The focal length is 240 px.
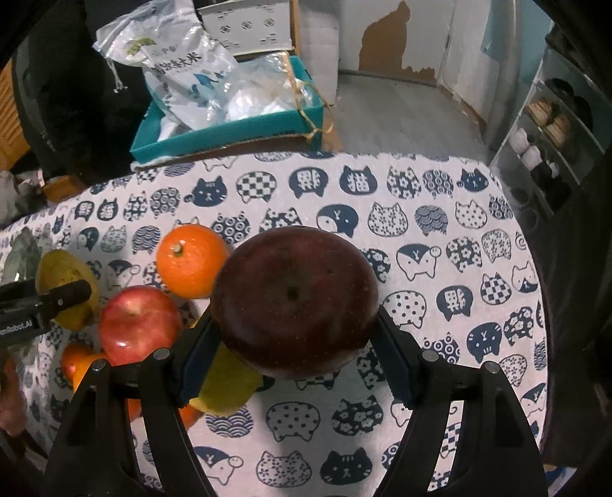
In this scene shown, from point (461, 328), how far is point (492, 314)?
38 millimetres

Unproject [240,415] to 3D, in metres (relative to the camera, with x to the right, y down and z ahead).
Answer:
(-0.045, 0.135, 0.151)

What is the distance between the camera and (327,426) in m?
0.145

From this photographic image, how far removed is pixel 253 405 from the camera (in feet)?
0.511

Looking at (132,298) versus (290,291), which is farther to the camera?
(132,298)

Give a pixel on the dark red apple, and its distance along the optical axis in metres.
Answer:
[294, 306], 0.080 metres

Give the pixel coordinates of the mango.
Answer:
(61,275)

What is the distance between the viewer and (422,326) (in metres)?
0.175

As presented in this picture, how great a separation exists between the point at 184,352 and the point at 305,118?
36.2 centimetres

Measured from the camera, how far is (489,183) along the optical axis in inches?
8.14

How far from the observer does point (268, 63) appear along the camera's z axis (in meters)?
0.285

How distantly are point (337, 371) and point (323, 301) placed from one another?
0.120 m

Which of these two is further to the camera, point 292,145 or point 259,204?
point 292,145

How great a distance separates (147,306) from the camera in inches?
5.59

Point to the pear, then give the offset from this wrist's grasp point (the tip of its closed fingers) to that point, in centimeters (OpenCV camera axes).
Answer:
(229,386), offset (-4.1, 4.7, -0.9)

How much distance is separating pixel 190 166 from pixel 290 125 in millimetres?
188

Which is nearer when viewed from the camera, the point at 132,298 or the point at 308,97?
the point at 132,298

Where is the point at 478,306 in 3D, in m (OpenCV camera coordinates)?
(0.170, 0.055, 0.167)

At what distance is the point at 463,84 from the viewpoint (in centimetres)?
92.4

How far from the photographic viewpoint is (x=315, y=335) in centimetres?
7.8
